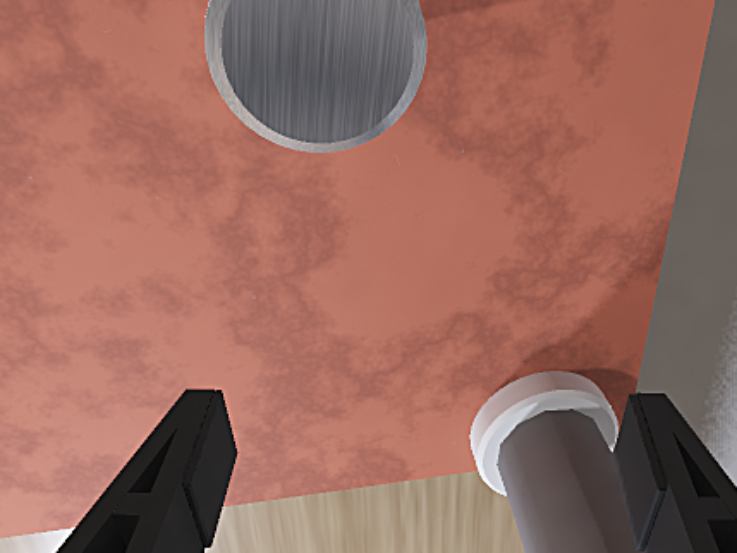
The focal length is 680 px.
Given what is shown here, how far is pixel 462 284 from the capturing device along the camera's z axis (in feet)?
1.183

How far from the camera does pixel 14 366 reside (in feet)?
1.174

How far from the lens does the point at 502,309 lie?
0.372 m

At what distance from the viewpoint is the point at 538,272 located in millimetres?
362

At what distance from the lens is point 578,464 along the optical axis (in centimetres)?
35.2

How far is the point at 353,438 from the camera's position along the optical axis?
1.343 feet

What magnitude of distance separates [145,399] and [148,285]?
0.235 ft

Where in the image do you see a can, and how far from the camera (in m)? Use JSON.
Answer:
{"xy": [313, 33], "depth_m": 0.158}

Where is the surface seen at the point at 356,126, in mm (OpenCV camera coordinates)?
(-3, -38, 171)

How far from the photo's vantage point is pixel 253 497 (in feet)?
1.394

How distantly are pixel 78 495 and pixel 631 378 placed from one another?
33.2cm

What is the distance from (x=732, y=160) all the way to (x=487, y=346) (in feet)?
1.955

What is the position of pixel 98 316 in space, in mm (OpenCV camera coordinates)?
(-131, 19, 348)

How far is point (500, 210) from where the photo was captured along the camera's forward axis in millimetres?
340
